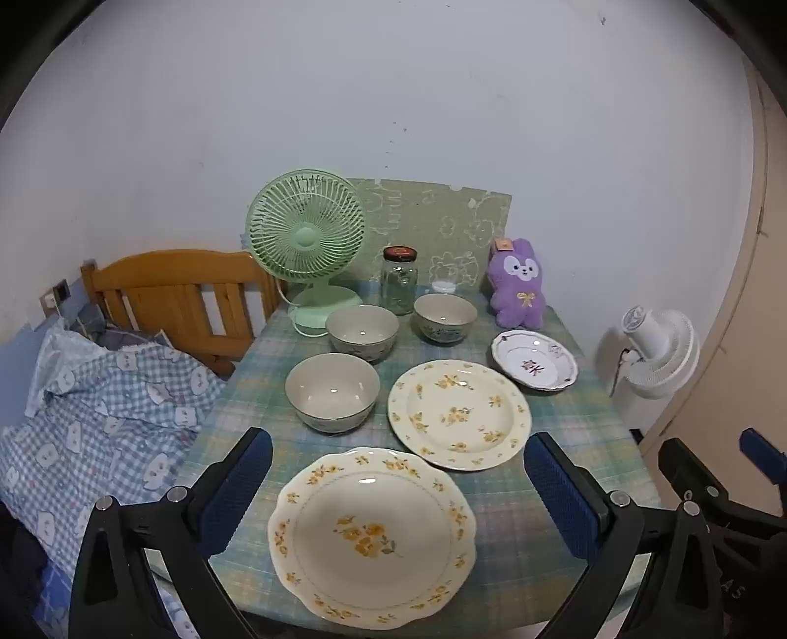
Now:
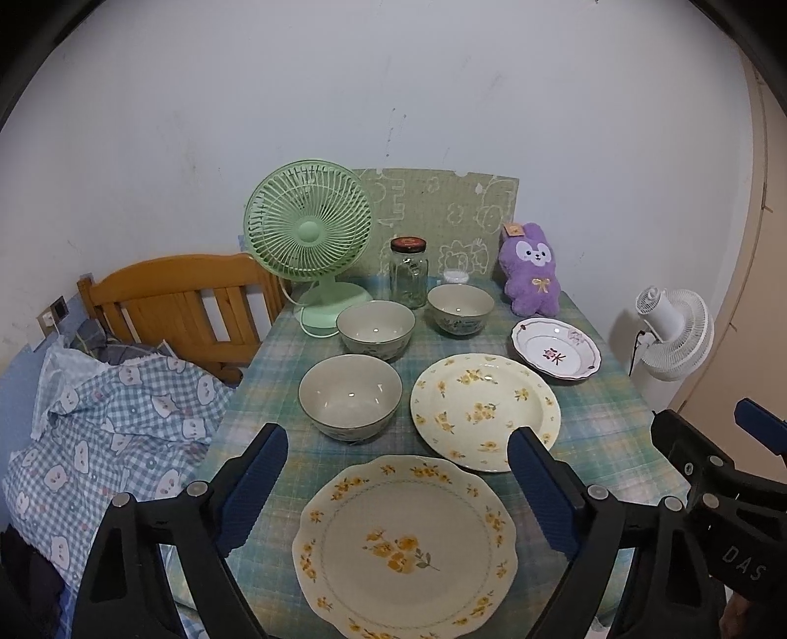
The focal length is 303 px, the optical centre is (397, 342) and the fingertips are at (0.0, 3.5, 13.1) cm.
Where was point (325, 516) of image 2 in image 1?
[301, 498]
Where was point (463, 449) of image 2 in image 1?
[433, 447]
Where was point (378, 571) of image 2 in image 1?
[345, 553]
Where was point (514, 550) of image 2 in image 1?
[473, 544]
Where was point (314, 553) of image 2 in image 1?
[287, 532]
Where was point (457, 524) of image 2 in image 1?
[422, 516]
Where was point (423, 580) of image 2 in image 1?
[386, 565]
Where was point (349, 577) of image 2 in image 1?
[318, 556]
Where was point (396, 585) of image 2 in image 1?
[360, 568]
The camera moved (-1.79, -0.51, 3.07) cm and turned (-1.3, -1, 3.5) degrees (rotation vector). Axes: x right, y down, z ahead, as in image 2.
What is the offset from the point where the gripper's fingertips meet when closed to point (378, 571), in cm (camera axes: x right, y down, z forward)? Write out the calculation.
Same point in image 1: (345, 553)
Lens distortion: too large to triangulate
Depth by eye ≈ 23.3 cm
Right of the camera ≈ -1.9 cm
Down from the camera ≈ 22.4 cm
From the fingertips = (right, down, depth) − fingertips = (-1.9, 22.4, 23.3) − (0.0, 3.5, 13.1) = (-1.9, 18.9, 10.2) cm
Would closing now pinch that exact spot? no
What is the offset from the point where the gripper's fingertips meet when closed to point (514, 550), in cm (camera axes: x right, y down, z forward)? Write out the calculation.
Same point in image 1: (473, 544)
Lens distortion: too large to triangulate
Depth by eye ≈ 22.2 cm
Right of the camera ≈ 11.1 cm
Down from the camera ≈ 19.7 cm
From the fingertips = (right, down, depth) − fingertips = (11.1, 19.7, 22.2) − (0.0, 3.5, 13.1) = (11.1, 16.2, 9.1) cm
Would closing now pinch that exact spot? no
